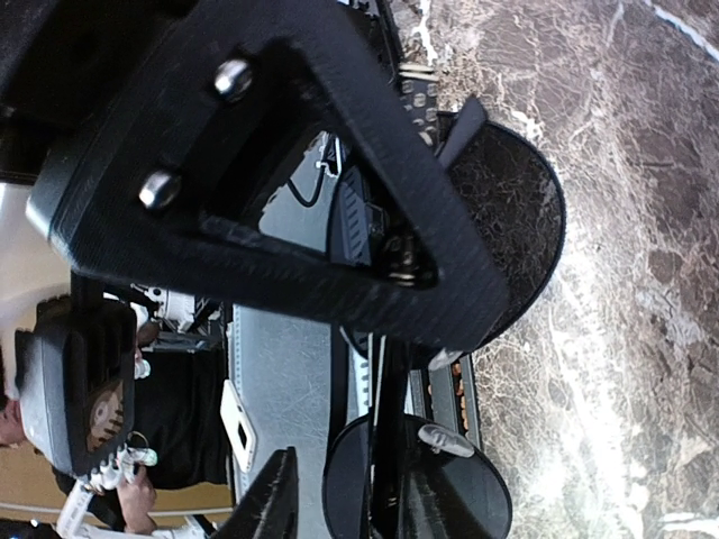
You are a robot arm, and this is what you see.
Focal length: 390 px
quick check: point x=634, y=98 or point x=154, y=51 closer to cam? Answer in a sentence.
When point x=634, y=98 and point x=154, y=51 are compared by distance to the camera, the closer is point x=154, y=51.
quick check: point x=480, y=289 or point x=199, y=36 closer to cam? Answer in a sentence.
When point x=480, y=289 and point x=199, y=36 are compared by distance to the camera, the closer is point x=199, y=36.
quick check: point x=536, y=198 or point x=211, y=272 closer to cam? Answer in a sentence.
When point x=536, y=198 and point x=211, y=272 are compared by distance to the camera, the closer is point x=211, y=272.
